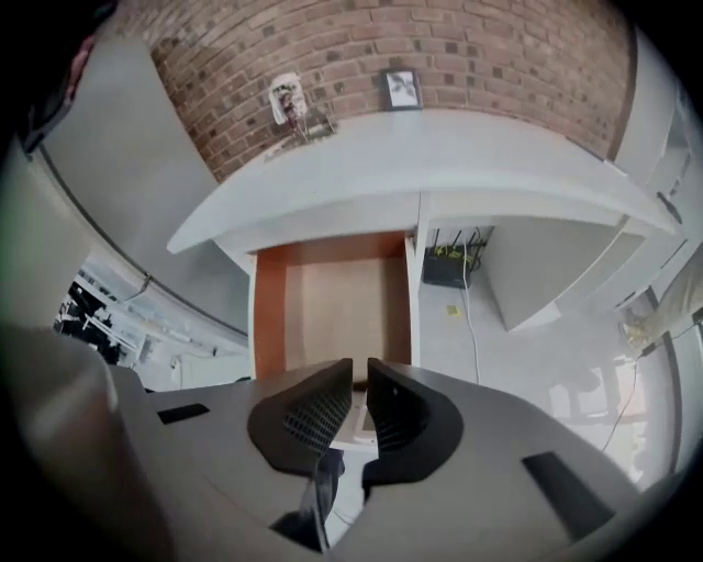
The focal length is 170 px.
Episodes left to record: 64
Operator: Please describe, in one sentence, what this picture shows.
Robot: A gripper with two dark fingers is positioned at an open, empty drawer beneath a white surface, with a brick-patterned wall behind it and a black device with antennas to the right.
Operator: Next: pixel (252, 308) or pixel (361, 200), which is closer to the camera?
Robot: Pixel (361, 200).
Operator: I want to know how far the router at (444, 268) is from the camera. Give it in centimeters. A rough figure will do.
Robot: Approximately 81 centimeters.
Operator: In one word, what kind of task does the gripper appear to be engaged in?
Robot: Manipulation
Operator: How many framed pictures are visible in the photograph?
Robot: One framed picture
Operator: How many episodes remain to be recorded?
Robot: 64 episodes
